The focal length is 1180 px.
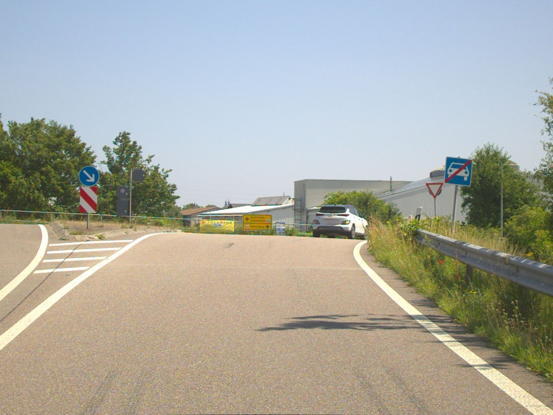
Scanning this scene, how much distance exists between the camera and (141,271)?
66.8 ft

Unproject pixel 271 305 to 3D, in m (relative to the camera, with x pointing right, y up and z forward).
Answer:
(-0.07, -1.23, 14.99)

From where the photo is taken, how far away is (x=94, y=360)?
33.6 feet

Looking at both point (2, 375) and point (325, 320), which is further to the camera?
point (325, 320)

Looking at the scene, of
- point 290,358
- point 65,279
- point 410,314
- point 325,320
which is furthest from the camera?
point 65,279

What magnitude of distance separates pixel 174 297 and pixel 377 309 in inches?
111

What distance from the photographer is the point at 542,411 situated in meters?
8.19

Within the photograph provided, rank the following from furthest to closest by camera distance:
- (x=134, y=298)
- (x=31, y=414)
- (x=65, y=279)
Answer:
(x=65, y=279) → (x=134, y=298) → (x=31, y=414)

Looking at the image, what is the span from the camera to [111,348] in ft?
35.7

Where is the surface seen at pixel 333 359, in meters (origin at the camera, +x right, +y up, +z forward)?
(0.50, -1.34, 10.55)

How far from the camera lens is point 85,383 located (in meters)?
9.09

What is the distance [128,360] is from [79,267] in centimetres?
1099

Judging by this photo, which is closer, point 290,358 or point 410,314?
point 290,358

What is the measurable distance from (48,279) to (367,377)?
388 inches

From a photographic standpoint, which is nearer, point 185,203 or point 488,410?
point 488,410

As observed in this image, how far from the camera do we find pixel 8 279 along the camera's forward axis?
60.4 feet

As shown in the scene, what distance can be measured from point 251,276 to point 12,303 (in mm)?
5815

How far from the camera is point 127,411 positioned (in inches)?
316

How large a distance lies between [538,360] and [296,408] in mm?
2733

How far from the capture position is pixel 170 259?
79.2 ft

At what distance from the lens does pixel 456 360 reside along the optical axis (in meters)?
10.4

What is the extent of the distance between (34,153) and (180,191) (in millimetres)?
9623

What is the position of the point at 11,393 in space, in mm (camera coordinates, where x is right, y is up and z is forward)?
(-1922, -1339, 8559)
